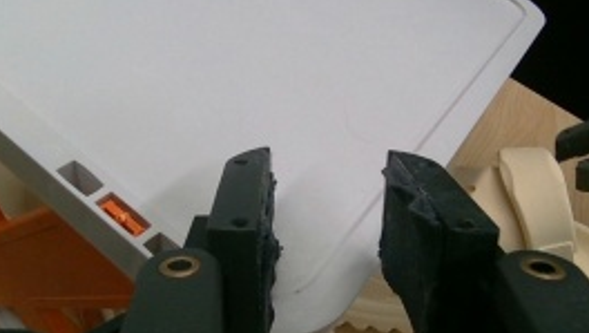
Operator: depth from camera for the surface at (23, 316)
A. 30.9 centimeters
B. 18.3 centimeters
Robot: B
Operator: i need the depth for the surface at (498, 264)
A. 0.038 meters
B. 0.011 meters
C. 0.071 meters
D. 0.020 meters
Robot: C
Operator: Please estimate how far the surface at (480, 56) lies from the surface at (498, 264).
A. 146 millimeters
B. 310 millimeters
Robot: A
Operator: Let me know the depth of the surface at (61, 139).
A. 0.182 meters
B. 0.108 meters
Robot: B
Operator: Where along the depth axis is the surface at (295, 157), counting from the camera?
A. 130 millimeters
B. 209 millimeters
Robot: A
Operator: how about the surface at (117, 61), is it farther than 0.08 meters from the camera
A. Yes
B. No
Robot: A
